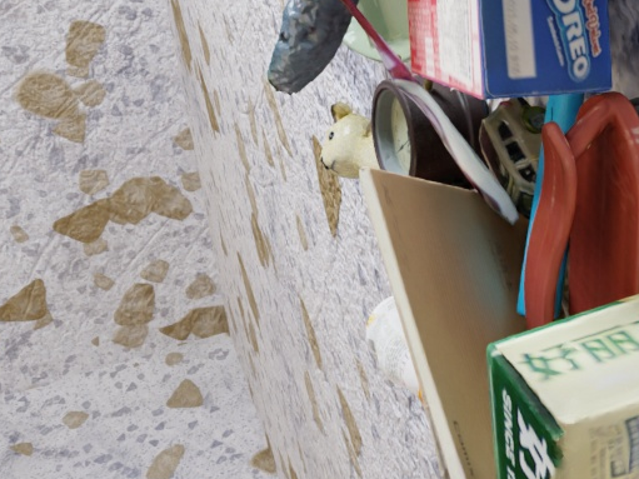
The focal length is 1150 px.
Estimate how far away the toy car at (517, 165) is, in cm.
61.5
